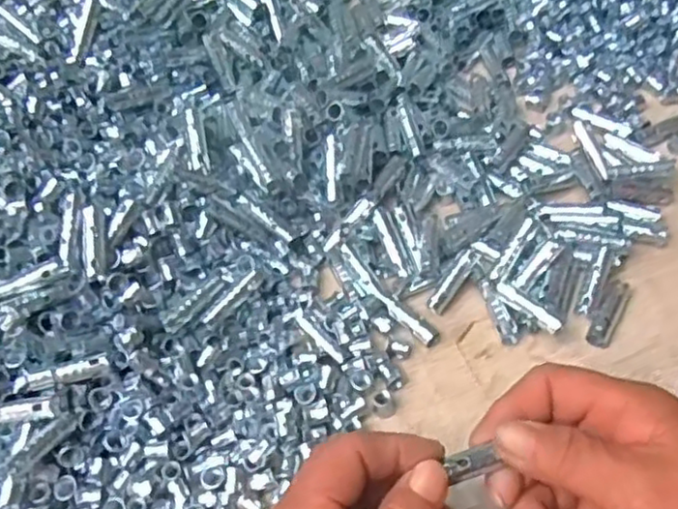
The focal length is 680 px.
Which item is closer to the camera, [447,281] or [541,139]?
[447,281]

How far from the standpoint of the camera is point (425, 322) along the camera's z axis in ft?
1.21

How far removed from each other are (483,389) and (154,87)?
284 millimetres

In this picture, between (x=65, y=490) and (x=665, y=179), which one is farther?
(x=665, y=179)

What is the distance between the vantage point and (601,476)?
24.0 centimetres

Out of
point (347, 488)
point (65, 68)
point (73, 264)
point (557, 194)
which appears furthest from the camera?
point (65, 68)

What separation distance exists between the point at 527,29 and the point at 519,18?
0.01 meters

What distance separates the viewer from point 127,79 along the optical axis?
0.45m

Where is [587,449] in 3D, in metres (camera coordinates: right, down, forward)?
(0.092, 0.072, 0.248)

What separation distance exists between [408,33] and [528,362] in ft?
0.82

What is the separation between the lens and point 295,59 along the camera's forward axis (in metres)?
0.49

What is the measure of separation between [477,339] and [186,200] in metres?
0.18

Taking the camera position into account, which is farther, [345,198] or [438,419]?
[345,198]

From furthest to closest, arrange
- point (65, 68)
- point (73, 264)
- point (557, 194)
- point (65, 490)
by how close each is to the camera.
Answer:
1. point (65, 68)
2. point (557, 194)
3. point (73, 264)
4. point (65, 490)

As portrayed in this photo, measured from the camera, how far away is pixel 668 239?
1.271 feet

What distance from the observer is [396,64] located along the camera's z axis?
1.561 feet

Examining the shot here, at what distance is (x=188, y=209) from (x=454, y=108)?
0.624ft

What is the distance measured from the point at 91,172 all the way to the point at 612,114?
323mm

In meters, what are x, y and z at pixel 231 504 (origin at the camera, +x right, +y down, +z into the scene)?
(-0.052, 0.121, 0.322)

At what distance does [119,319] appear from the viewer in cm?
36.0

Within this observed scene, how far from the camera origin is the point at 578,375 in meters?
0.27

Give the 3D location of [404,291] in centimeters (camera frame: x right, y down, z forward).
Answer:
(3.7, 2.1, 38.3)

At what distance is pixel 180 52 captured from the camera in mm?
461
